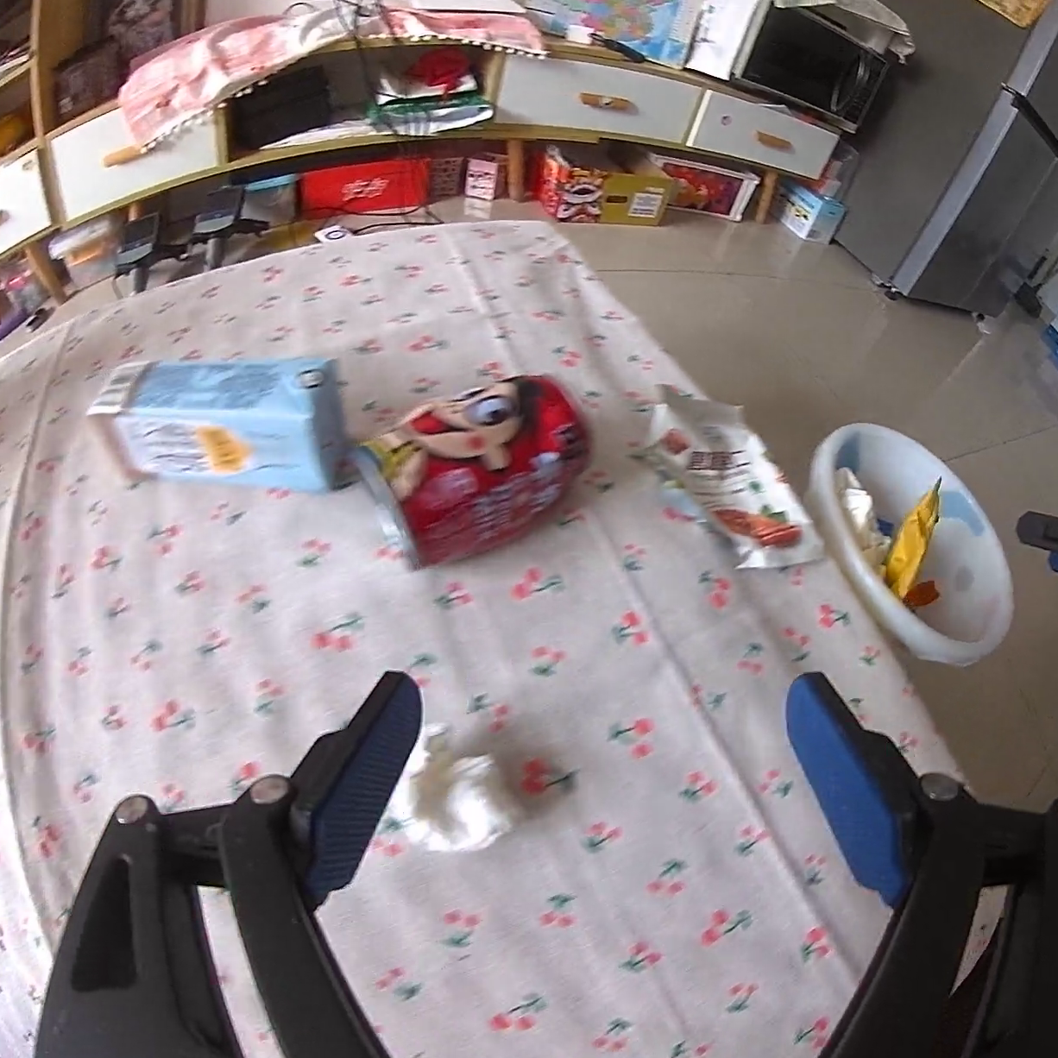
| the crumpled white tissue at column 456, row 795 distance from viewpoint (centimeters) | 15 |
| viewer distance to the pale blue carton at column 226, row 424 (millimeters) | 163 |
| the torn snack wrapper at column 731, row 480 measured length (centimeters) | 11 |
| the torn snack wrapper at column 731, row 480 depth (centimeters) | 27 |
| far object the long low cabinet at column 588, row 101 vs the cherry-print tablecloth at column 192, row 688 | long low cabinet |
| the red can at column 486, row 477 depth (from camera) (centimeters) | 18 |
